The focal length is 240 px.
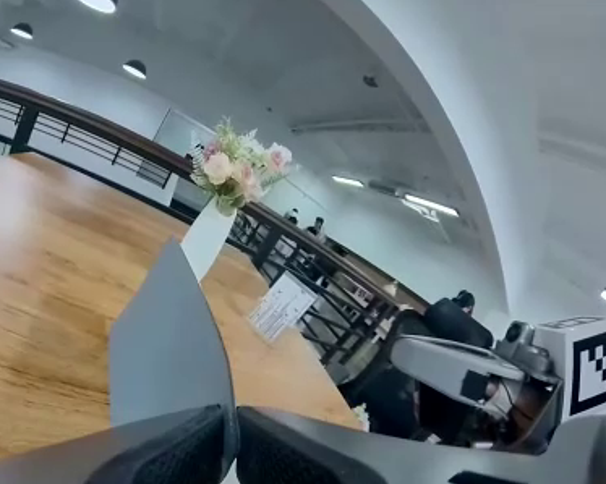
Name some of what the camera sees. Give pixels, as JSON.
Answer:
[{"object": "grey cover", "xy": [169, 345]}]

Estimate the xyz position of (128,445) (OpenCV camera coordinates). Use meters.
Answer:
(-0.049, 0.062, 0.045)

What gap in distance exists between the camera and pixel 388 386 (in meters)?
1.05

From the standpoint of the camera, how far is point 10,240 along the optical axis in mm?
201

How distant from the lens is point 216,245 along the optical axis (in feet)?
1.48

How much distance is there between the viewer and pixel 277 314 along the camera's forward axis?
51.0 cm

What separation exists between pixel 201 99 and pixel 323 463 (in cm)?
646.2

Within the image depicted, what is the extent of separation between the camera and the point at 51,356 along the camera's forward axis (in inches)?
5.29

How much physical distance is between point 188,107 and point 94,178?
18.140ft

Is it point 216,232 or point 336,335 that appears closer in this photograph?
point 216,232

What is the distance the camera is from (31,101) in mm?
542

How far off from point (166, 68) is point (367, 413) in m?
6.41

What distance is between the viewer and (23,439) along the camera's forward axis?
0.06 metres

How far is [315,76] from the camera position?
4130 millimetres

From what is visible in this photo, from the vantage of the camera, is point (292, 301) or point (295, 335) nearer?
point (292, 301)

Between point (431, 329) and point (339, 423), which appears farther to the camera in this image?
point (431, 329)

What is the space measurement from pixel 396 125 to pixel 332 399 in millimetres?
4819

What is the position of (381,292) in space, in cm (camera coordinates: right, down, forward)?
(61.5, 36.8, 191.8)
